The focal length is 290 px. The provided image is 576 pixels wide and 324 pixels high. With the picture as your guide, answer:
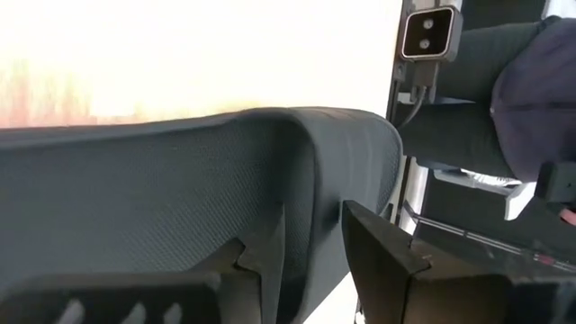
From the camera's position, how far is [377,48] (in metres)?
0.28

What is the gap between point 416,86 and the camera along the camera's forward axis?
0.974 ft

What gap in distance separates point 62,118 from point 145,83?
0.114ft

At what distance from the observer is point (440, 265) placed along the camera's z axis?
0.202ft

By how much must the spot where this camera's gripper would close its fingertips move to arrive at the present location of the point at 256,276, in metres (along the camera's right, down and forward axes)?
(-0.017, 0.003, -0.053)

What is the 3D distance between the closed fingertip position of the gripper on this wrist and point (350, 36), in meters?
0.20

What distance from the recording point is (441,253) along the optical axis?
0.07 meters

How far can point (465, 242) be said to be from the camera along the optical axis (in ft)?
6.55

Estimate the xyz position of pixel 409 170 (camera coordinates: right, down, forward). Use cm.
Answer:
(88.1, 4.3, 214.2)

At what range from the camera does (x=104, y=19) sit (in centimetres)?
11.2

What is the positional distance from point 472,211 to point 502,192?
3.350 feet

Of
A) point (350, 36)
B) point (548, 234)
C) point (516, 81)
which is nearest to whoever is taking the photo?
point (350, 36)

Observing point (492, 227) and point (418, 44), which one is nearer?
point (418, 44)

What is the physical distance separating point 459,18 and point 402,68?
64 millimetres

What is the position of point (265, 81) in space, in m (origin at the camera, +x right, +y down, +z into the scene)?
(-0.016, -0.053, 0.185)

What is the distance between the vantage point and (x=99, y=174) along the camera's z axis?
10.7 centimetres

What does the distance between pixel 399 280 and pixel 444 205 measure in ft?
7.81

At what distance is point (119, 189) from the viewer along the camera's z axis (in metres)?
0.11

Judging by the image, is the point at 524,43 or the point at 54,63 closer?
the point at 54,63

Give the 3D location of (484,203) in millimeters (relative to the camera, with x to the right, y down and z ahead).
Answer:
(1313, 264, 1950)

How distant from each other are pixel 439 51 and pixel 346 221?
24.1 centimetres

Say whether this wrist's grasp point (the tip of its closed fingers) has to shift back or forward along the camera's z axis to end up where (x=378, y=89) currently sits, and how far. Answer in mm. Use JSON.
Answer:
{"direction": "forward", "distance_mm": 183}

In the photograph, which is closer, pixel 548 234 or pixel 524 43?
pixel 524 43

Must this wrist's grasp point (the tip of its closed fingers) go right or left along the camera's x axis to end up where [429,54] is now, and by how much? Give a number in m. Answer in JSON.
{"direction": "right", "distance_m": 0.122}

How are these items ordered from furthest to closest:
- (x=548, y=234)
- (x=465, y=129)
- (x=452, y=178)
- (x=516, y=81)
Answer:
(x=548, y=234) > (x=452, y=178) > (x=465, y=129) > (x=516, y=81)

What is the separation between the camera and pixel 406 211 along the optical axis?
2244 millimetres

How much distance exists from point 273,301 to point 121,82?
10.5 cm
